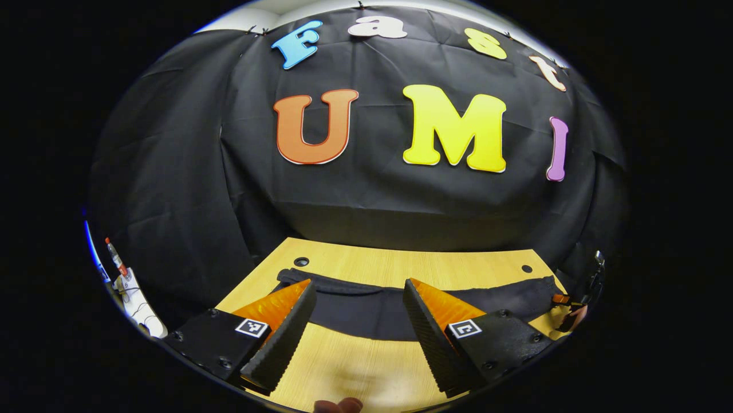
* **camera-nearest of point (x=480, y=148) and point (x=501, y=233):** point (x=480, y=148)
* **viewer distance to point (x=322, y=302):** 39.4 cm
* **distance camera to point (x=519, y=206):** 47.7 cm
